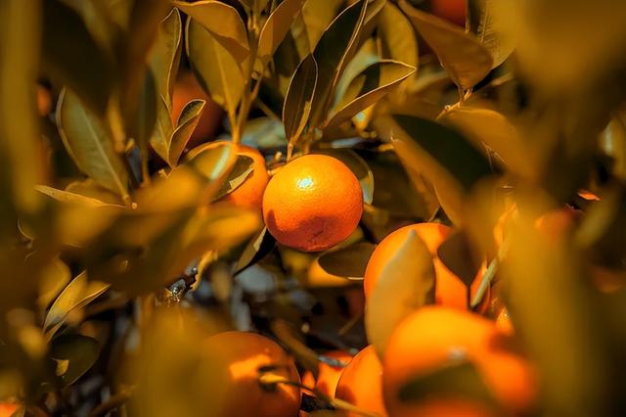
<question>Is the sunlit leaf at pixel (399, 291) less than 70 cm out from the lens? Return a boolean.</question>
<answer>True</answer>
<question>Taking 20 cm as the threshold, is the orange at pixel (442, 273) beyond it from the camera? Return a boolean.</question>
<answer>True</answer>
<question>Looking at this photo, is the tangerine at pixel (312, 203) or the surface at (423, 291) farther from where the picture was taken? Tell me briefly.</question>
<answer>Probably the tangerine at pixel (312, 203).</answer>
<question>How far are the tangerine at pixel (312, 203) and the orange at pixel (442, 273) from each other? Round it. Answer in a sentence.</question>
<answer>It's about 9 cm.</answer>
